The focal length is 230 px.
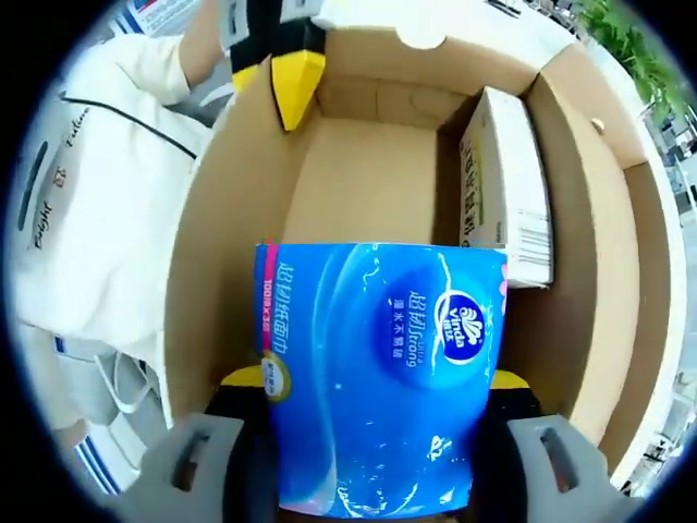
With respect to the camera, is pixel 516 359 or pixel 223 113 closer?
pixel 223 113

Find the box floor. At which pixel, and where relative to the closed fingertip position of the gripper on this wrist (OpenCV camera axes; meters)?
(359, 185), offset (-0.016, -0.111, 0.026)

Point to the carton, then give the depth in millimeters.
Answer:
(503, 185), 85 millimeters

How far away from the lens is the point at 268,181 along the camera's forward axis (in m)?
0.117

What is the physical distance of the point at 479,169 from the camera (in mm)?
113

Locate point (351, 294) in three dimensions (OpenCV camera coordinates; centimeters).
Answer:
(-0.5, 0.9, 6.8)

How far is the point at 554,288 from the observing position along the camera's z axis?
0.245 ft

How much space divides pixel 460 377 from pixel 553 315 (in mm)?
53

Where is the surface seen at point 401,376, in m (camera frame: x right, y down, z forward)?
(0.010, 0.033, 0.063)

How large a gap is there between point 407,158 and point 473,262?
0.118 metres

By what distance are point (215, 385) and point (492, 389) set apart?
12.7 cm

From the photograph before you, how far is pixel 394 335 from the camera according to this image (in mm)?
65

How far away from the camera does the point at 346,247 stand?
0.232 feet

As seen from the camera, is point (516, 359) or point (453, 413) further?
point (516, 359)

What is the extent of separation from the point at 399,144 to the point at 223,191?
0.427ft

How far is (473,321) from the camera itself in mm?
65

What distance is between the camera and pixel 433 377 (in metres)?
0.062

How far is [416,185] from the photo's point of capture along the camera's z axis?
153 mm

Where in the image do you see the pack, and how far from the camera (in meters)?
(381,371), 0.064 meters

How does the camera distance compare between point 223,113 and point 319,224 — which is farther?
point 319,224
